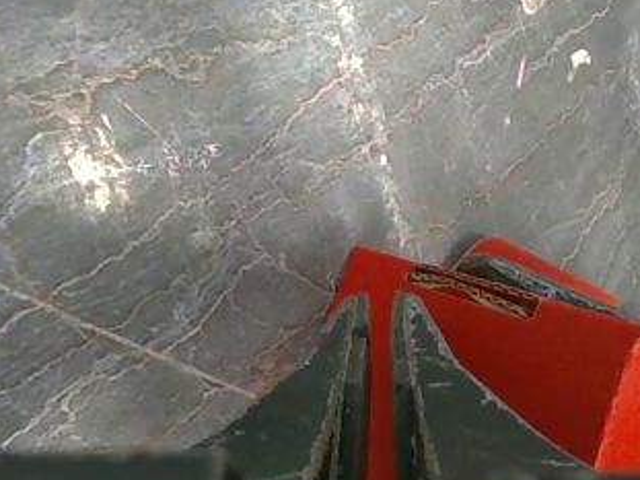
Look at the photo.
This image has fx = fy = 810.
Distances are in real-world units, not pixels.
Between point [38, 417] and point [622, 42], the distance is 18 cm.
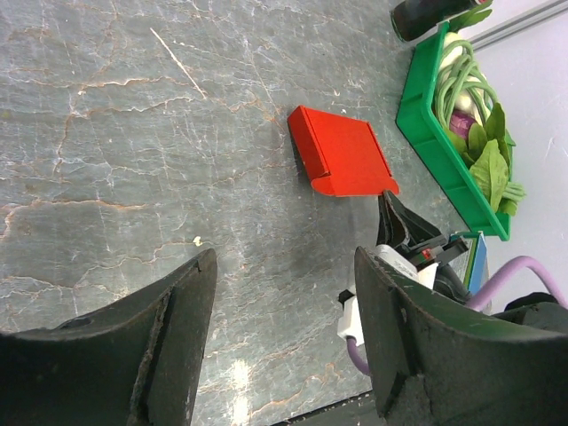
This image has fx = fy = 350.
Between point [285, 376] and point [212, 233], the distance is 15 cm.
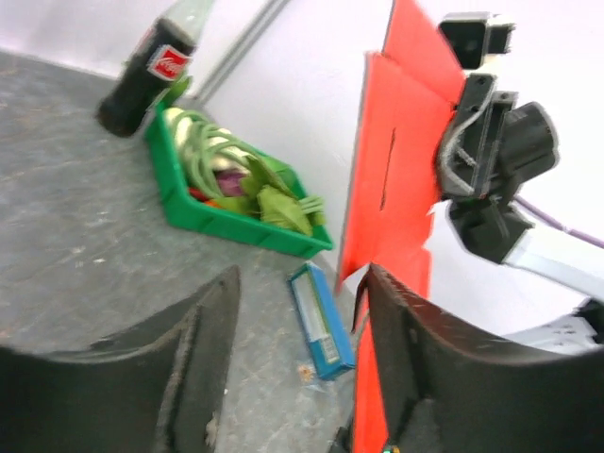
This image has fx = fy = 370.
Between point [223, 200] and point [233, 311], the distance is 47 cm.
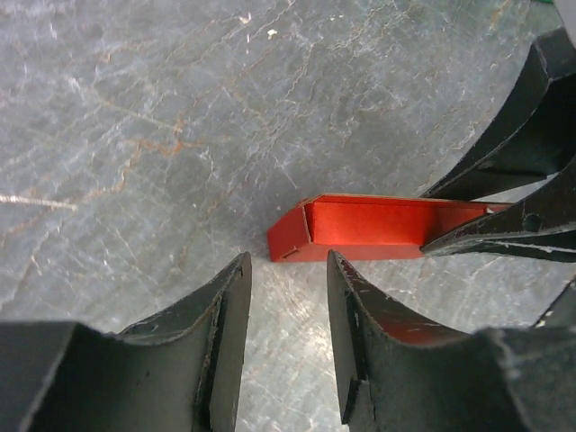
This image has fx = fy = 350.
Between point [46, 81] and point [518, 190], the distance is 43 cm.
